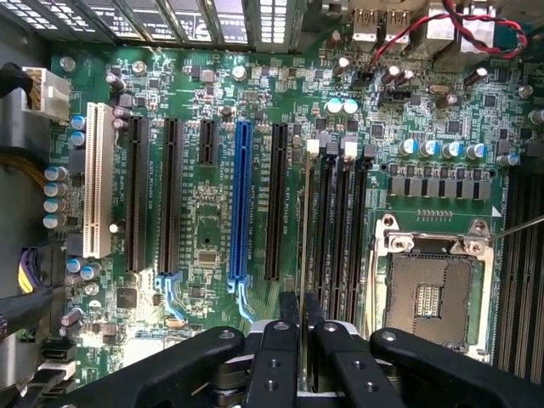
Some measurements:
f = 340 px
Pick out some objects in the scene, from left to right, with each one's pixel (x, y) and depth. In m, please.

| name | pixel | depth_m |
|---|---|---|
| white power connector | [50, 96] | 0.171 |
| green computer motherboard | [336, 164] | 0.193 |

